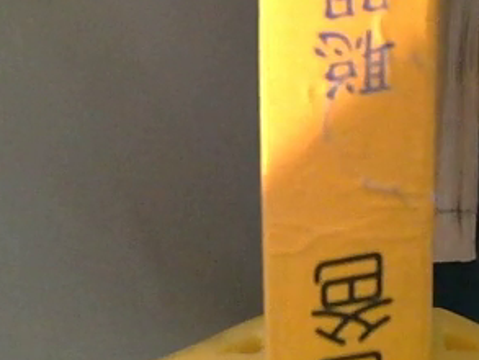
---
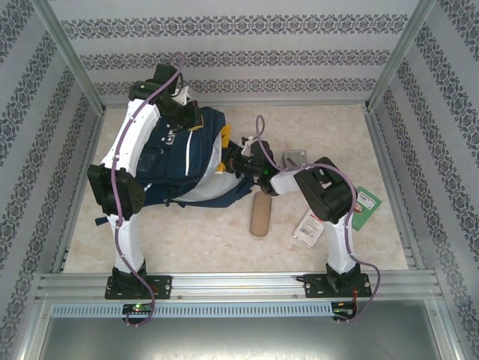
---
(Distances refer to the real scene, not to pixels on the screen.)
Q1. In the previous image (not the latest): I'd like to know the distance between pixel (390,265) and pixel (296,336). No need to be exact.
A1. Roughly 1 centimetre.

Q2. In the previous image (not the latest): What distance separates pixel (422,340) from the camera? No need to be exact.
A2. Roughly 5 centimetres.

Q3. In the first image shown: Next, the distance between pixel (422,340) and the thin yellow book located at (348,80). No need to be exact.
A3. Roughly 2 centimetres.

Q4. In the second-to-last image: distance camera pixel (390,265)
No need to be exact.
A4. Roughly 5 centimetres.

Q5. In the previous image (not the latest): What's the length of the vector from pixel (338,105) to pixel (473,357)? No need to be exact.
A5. Roughly 4 centimetres.

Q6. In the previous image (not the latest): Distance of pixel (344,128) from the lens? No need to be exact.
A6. Roughly 5 centimetres.

